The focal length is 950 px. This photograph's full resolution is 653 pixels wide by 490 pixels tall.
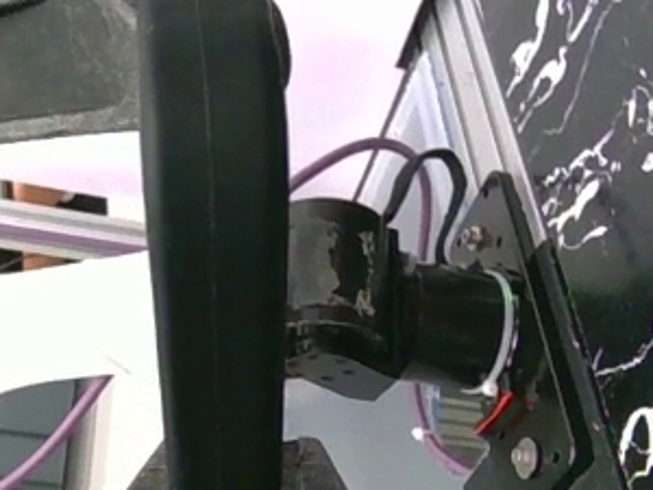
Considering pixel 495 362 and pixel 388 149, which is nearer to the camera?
pixel 495 362

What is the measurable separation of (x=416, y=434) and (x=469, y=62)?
0.24 metres

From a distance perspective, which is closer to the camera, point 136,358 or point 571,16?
point 136,358

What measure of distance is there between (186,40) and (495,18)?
1.797ft

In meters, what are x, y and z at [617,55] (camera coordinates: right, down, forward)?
(0.133, -0.086, 0.449)

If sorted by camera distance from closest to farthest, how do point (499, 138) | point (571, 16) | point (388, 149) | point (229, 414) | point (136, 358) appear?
1. point (229, 414)
2. point (136, 358)
3. point (571, 16)
4. point (499, 138)
5. point (388, 149)

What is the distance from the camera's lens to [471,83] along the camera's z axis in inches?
24.34

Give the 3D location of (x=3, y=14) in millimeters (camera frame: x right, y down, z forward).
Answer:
(-60, -42, 177)

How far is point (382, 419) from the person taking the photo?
66.8 cm

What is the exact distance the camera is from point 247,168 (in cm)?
7.9

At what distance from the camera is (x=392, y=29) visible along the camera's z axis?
29.14 inches

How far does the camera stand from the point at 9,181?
78.7 cm

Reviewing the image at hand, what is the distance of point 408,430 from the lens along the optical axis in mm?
619

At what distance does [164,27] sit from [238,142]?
0.45 inches

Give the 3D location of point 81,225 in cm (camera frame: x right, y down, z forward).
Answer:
(-20.7, -1.6, 79.4)

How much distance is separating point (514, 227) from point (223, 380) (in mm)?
437

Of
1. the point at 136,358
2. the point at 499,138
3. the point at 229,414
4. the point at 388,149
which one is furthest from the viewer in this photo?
the point at 388,149

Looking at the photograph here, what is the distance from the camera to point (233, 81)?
0.08 meters

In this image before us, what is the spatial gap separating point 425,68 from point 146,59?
2.131 feet

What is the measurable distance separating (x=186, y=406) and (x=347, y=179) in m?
0.74

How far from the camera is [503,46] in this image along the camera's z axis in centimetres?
58.2

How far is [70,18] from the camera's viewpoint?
0.533ft

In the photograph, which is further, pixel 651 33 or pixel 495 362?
pixel 495 362
